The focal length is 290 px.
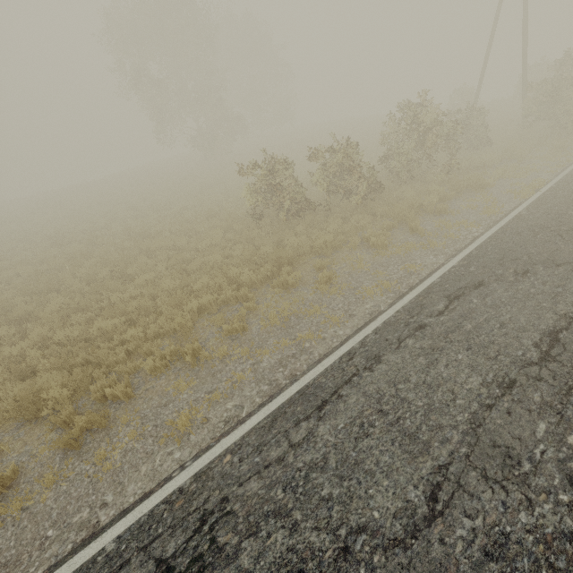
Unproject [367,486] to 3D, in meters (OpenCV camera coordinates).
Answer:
(0.99, 2.44, 3.49)

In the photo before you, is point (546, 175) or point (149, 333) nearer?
point (149, 333)

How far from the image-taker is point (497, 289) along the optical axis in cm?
601

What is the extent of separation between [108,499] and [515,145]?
1976cm

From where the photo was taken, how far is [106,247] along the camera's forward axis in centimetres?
1346

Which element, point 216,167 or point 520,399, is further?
point 216,167

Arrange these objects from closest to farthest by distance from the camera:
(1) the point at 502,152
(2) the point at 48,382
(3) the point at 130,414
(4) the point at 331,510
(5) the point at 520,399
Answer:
1. (4) the point at 331,510
2. (5) the point at 520,399
3. (3) the point at 130,414
4. (2) the point at 48,382
5. (1) the point at 502,152

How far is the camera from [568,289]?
5.58m

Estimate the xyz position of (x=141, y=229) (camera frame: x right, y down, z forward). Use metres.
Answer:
(-7.39, -2.89, 14.55)

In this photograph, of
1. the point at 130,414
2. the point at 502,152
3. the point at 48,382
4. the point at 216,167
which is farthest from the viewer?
the point at 216,167

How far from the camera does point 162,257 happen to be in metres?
11.2

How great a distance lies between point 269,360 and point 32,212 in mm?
29755

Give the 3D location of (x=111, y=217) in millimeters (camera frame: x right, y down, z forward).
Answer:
(-11045, -4378, 18078)

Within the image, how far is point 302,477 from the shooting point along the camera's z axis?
3.73m

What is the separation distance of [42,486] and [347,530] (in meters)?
4.75

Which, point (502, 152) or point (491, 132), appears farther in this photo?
point (491, 132)

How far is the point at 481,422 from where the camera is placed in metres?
3.84

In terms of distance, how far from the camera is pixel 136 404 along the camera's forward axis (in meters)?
5.56
